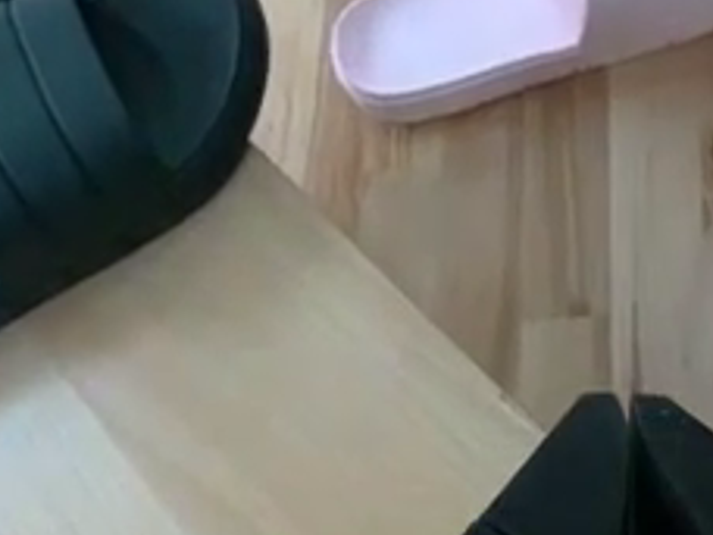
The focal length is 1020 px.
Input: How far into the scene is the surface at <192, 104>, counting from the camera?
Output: About 0.376m from the camera.
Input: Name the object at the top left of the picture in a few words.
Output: A dark slide sandal
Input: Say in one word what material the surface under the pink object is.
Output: Wood
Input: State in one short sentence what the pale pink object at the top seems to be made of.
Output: It seems to be made of soft plastic or foam rubber.
